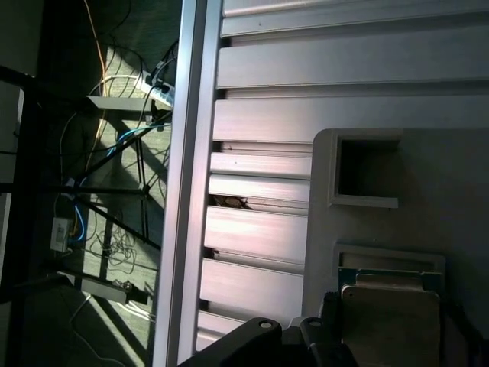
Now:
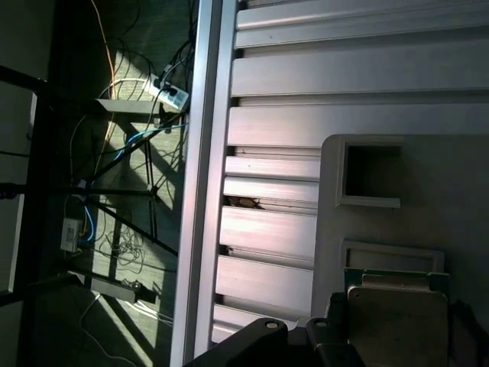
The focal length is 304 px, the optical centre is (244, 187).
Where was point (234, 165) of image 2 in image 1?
[220, 162]
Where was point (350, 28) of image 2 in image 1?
[343, 15]
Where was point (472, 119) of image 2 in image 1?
[474, 113]
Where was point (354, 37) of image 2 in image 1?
[347, 24]
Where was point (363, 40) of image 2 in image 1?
[357, 27]
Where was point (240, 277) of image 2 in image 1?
[226, 282]
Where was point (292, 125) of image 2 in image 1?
[281, 119]
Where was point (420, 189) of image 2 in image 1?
[418, 187]
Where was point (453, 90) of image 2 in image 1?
[453, 81]
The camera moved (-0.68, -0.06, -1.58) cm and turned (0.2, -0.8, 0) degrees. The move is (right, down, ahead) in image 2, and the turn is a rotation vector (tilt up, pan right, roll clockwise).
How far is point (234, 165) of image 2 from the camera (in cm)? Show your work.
Match in image 1: (220, 162)
Lens distortion: small
Without the rotation = (220, 162) rotated by (-0.2, 0.8, 0) degrees = (224, 163)
Disparity in x = 224 − 234 = -10 px
Pixels from centre = 224 − 244 = -20 px
Depth = (focal length × move right − pixels from centre × move ahead) / disparity = (304 × (-0.68) − (-20) × (-1.58)) / (-10) = (-206.72 − 31.6) / (-10) = -238.32 / (-10) = 23.8 cm
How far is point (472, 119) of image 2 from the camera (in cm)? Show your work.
Match in image 1: (474, 113)
Lens distortion: small
Without the rotation = (474, 113) rotated by (-0.2, 0.8, 0) degrees = (481, 113)
Disparity in x = 481 − 472 = 9 px, too small to triangulate
Estimated depth ≈ 20.3 cm
